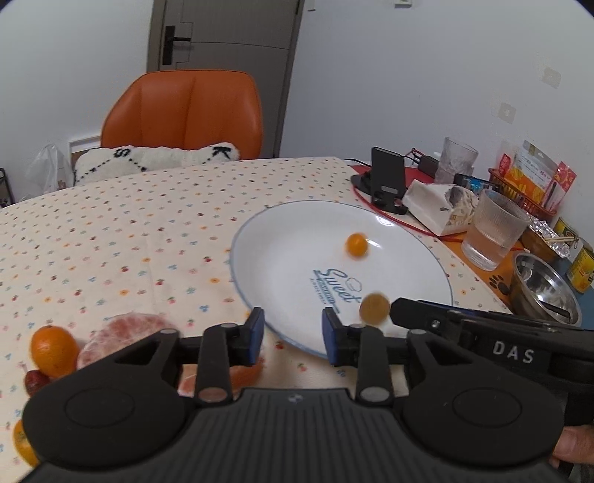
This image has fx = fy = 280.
Is the left half of the image free of the peeled pink citrus?
[A] yes
[B] no
Answer: [B] no
After swapping the peeled pink citrus with the brown fruit at (375, 307), is the peeled pink citrus on the right or left side of the brown fruit at (375, 307), as seen by the camera?
[A] left
[B] right
Answer: [B] right
Suppose a depth sensor read the small orange fruit at (357, 245) as exactly as far away as the peeled pink citrus, and the reading for the peeled pink citrus was accurate. Was the reading for the small orange fruit at (357, 245) too low or too high?
[A] too low
[B] too high
Answer: [A] too low
